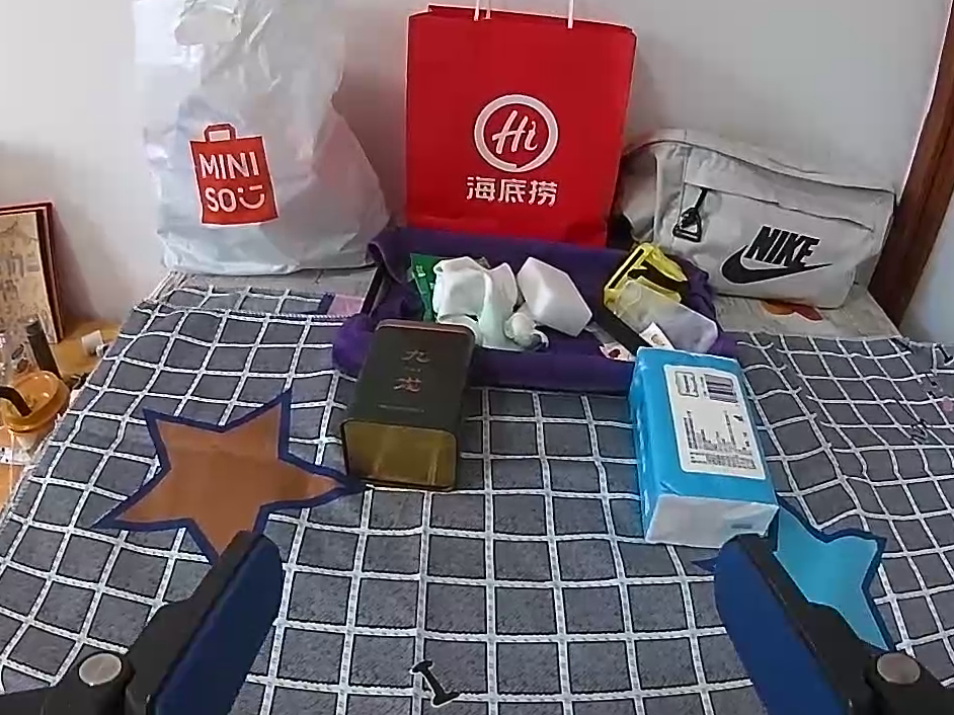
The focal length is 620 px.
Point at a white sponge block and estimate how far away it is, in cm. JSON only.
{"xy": [550, 294], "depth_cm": 58.0}
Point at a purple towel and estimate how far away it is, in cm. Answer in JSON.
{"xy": [572, 362], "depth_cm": 51.8}
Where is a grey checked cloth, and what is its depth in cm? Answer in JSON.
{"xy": [494, 636], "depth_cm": 35.4}
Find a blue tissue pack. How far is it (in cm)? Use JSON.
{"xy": [702, 472], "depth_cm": 39.9}
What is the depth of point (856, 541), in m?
0.414
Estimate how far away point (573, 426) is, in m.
0.505
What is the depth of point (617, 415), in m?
0.523
